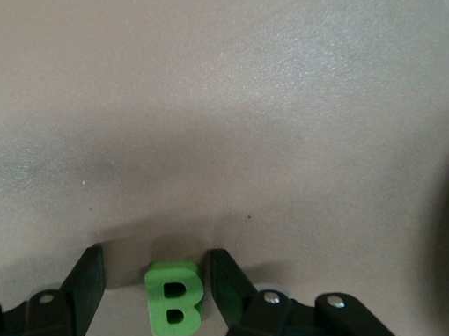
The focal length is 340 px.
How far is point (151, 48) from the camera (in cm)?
14.6
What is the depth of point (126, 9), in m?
0.15
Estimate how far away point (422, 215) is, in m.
0.14
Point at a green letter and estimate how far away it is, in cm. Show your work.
Location: (173, 283)
Edge pixels: (148, 302), (201, 296)
Size in pixels = √((201 − 148)² + (302 − 296)²) = 53 px
True size ≈ 2.3 cm
Distance = focal length × true size / size in pixels = 340 × 2.3 / 53 = 14.8 cm
